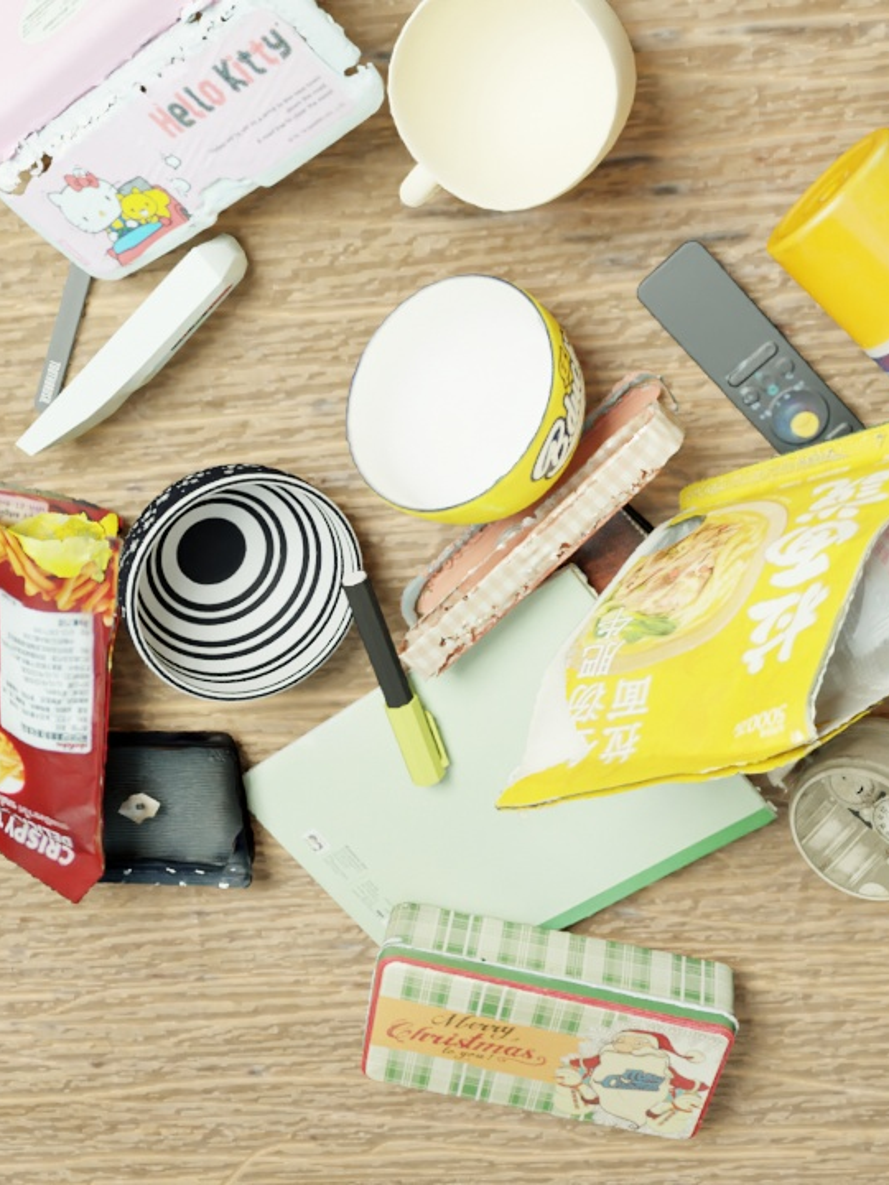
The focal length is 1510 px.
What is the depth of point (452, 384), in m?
0.690
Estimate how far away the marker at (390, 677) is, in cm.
78.3
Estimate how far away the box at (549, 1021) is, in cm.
86.8
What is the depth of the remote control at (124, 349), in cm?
74.1
